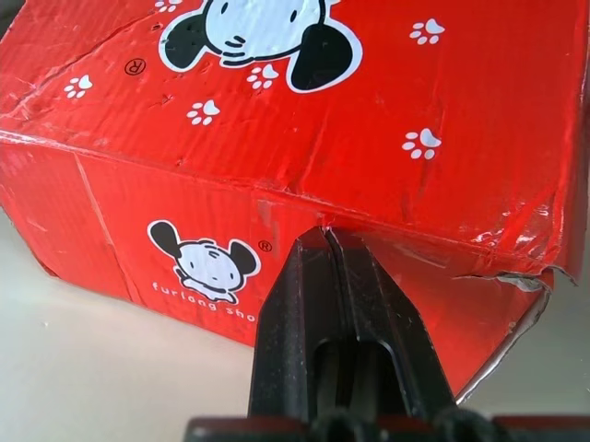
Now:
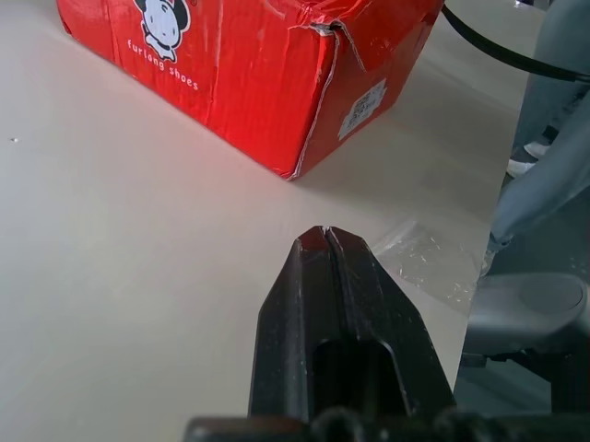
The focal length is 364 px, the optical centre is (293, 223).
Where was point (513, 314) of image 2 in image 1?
out of view
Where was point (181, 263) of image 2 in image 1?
out of view
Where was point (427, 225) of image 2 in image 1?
out of view
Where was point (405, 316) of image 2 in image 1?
on the gripper
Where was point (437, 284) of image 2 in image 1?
out of view
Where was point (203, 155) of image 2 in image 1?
out of view
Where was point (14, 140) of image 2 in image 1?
out of view
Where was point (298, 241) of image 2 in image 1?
on the gripper
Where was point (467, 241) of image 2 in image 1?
out of view
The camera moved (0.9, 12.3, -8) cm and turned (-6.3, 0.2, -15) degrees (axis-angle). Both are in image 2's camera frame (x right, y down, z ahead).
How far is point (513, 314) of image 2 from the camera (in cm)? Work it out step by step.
In image 1: out of view, so can't triangulate
Depth by eye: about 37.7 cm
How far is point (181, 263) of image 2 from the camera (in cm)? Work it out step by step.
In image 1: out of view, so can't triangulate
Depth by eye: about 15.0 cm
